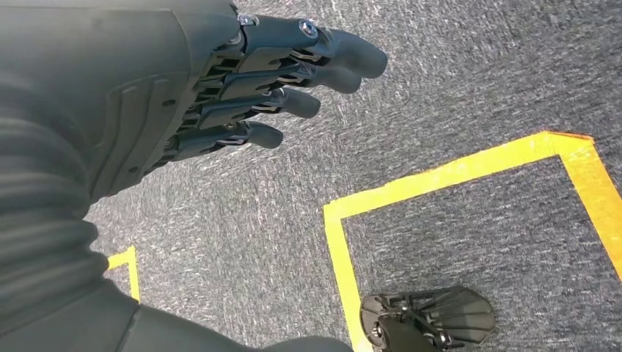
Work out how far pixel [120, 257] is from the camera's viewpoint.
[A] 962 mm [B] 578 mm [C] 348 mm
[A]
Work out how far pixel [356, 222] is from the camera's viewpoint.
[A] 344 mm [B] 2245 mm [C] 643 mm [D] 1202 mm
[C]
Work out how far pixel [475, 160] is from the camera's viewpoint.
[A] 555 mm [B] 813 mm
[A]
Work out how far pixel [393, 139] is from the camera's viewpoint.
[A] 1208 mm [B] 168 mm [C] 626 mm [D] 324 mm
[C]
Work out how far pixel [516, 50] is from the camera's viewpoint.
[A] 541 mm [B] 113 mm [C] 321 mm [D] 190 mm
[A]
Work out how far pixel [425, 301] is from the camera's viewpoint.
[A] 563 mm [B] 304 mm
[A]
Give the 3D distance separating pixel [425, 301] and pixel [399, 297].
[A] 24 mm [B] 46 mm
[B]
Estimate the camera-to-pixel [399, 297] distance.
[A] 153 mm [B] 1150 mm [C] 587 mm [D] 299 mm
[C]
